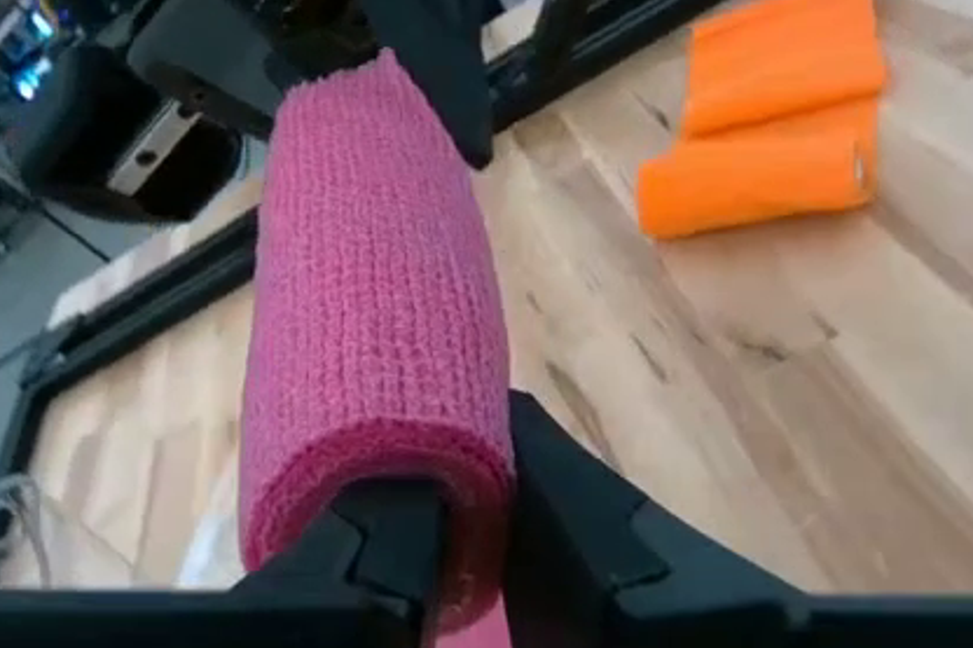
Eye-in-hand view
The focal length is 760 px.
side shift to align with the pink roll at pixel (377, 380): 1.3 centimetres left
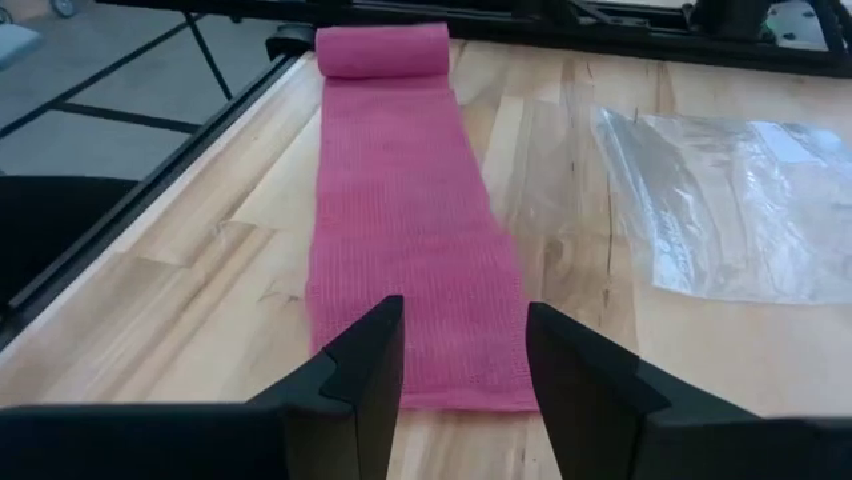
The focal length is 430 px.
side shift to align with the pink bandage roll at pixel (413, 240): 1.9 centimetres left
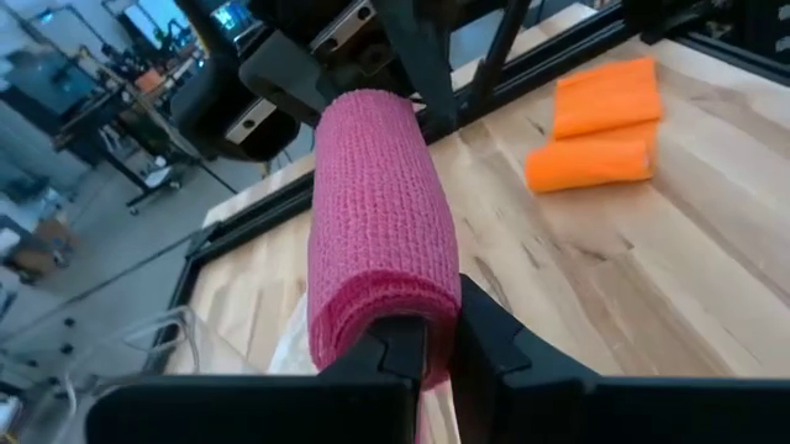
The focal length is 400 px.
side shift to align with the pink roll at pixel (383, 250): 1.3 centimetres left
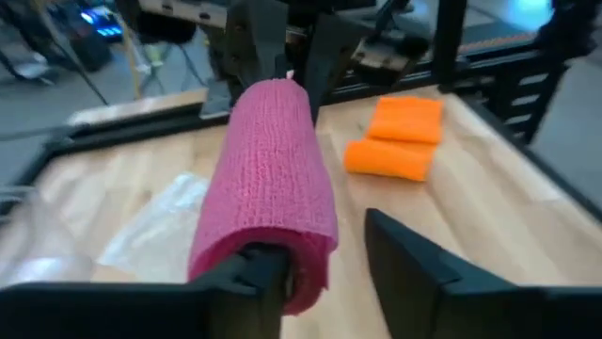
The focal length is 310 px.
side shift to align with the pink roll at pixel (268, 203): 2.0 centimetres left
